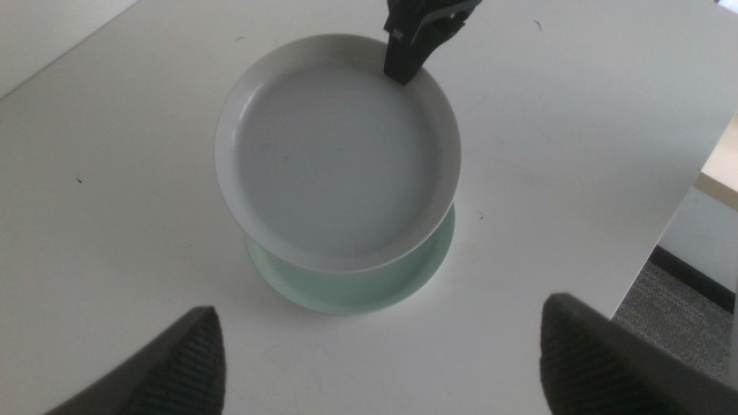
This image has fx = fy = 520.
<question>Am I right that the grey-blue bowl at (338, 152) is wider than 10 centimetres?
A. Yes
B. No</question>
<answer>A</answer>
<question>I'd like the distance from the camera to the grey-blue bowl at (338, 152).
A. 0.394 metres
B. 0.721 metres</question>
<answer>A</answer>
